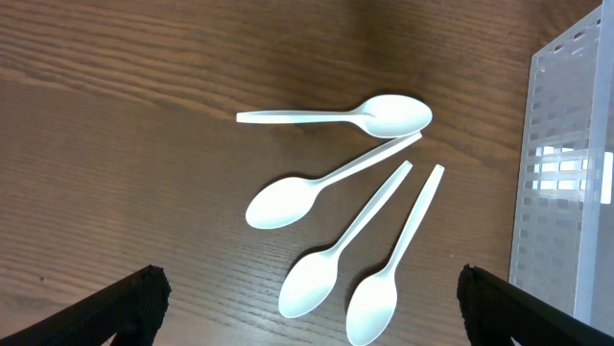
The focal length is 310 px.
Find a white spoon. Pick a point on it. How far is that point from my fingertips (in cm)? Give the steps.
Where the fingertips would meet: at (305, 283), depth: about 9.5 cm
White spoon: at (282, 203), depth: about 26.9 cm
Ahead = object depth - fingertip depth = 26.9 - 9.5 = 17.4 cm
Right of the fingertips: about -2.2 cm
Down from the fingertips: about -0.8 cm
Distance = sqrt(ahead^2 + right^2 + down^2) = sqrt(17.4^2 + (-2.2)^2 + (-0.8)^2) = 17.6 cm
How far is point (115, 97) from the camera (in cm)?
28.2
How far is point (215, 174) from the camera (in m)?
0.28
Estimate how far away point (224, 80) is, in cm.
28.1
